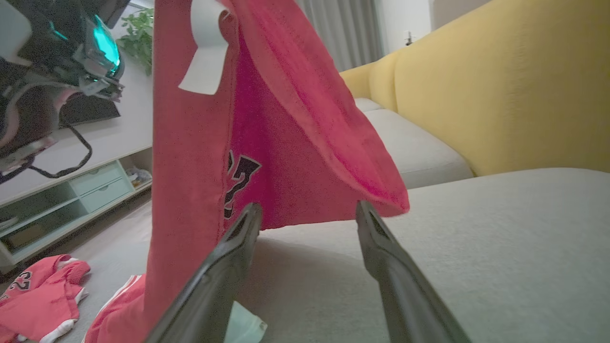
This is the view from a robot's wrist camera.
Prompt: The spot at (366,16) is how far from the camera? Round it.
Response: 3.0 meters

Prompt: The spot at (496,255) is how far from the camera? Round it.
Response: 0.2 meters

Prompt: The spot at (94,180) is how far from the camera? Round it.
Response: 1.8 meters

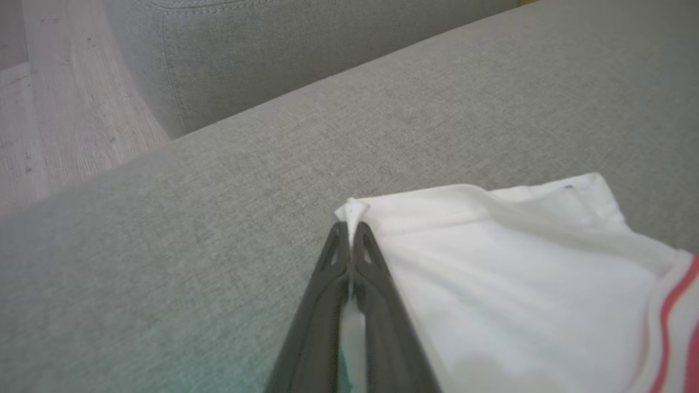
Prompt: The spot at (570,29) is how far from the camera? Round it.
Response: 0.2 meters

Prompt: The spot at (64,25) is how far from the camera? Round it.
Response: 0.6 meters

